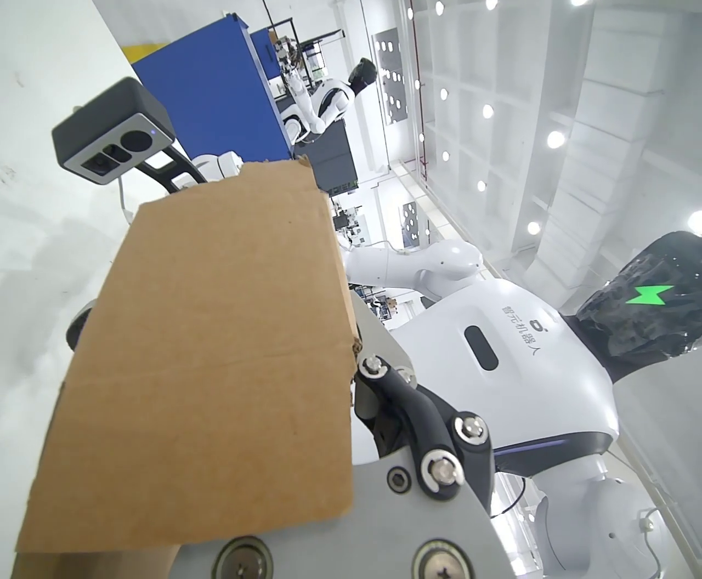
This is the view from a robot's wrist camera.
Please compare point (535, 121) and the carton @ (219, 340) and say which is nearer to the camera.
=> The carton @ (219, 340).
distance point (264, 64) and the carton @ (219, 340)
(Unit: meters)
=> 3.198 m.
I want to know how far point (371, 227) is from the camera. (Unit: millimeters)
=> 6379 mm.
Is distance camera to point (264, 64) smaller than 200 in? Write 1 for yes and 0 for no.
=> 1
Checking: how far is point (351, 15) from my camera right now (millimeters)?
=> 5038 mm.
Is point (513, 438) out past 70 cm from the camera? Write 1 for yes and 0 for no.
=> 0
